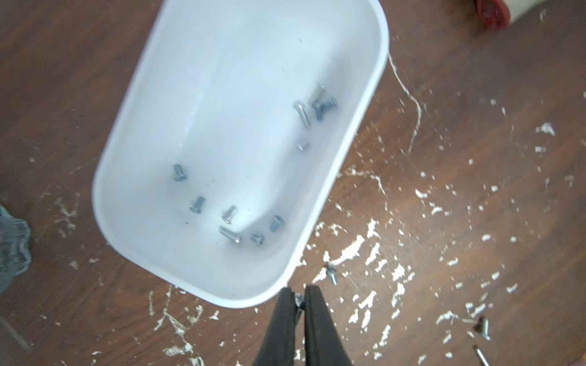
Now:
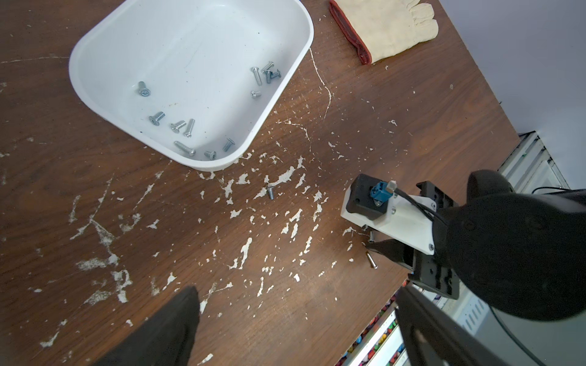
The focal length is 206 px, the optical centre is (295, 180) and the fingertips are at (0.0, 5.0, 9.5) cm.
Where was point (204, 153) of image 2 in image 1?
[250, 238]
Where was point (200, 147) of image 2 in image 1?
[246, 230]
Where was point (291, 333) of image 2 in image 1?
out of view
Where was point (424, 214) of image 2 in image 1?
out of view
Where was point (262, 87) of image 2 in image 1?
[310, 131]
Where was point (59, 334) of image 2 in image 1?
out of view
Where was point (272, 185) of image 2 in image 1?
[334, 264]
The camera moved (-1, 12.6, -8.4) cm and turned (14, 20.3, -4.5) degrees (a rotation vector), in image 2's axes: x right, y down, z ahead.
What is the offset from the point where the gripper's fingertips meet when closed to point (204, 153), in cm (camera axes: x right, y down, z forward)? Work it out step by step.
Same point in image 1: (250, 238)
Lens distortion: small
Without the rotation = (250, 238) rotated by (-14, -20.3, 4.5) degrees = (143, 306)
Disparity in y = 306 - 153 = 153 px
Pixels from centre = 306 - 180 = 126 px
Depth = (focal length * move down - pixels from centre * move ahead) / disparity = (206 * 12.6 - 126 * (-8.4)) / 153 = (2595.6 - (-1058.4)) / 153 = 3654 / 153 = 23.9 cm
Right of the camera ~ -10.6 cm
Down from the camera ~ -2.9 cm
From the fingertips = (right, down, depth) - fingertips = (-10.6, -2.9, 23.9) - (0.0, 5.0, 9.5) = (-10.6, -7.9, 14.4) cm
Between the fingers? no
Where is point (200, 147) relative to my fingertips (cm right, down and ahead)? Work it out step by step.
Same point in image 1: (246, 230)
Lens distortion: small
Without the rotation = (246, 230) rotated by (-14, -20.3, 4.5) degrees = (139, 295)
Disparity in y = 295 - 147 = 148 px
Pixels from centre = 295 - 180 = 115 px
Depth = (focal length * move down - pixels from centre * move ahead) / disparity = (206 * 12.6 - 115 * (-8.4)) / 148 = (2595.6 - (-966)) / 148 = 3561.6 / 148 = 24.1 cm
Right of the camera ~ -11.2 cm
Down from the camera ~ -3.6 cm
From the fingertips = (right, down, depth) - fingertips = (-11.2, -3.6, 24.1) - (0.0, 5.0, 9.5) = (-11.2, -8.6, 14.6) cm
Between the fingers? no
